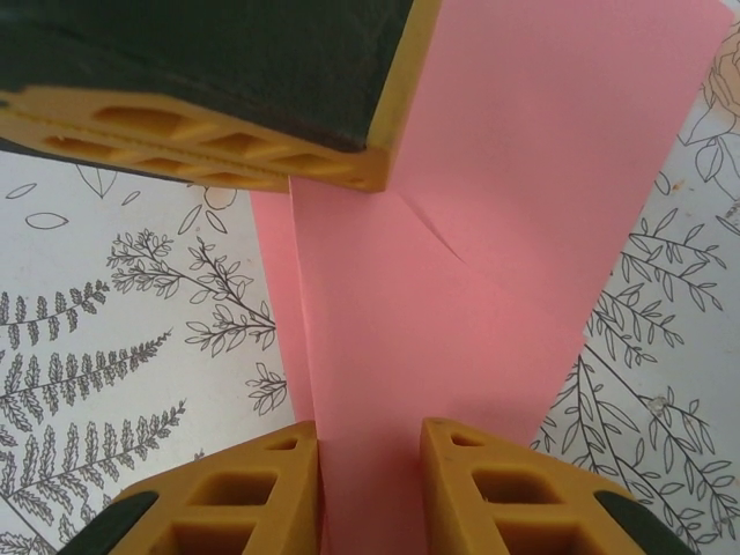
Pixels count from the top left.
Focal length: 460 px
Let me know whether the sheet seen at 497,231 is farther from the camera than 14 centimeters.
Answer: Nope.
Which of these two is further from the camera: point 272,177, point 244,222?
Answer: Point 244,222.
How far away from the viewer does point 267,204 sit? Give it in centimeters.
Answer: 12.1 centimeters.
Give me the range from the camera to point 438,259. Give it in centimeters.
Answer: 10.6 centimeters.
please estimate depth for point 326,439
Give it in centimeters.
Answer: 9.6 centimeters.
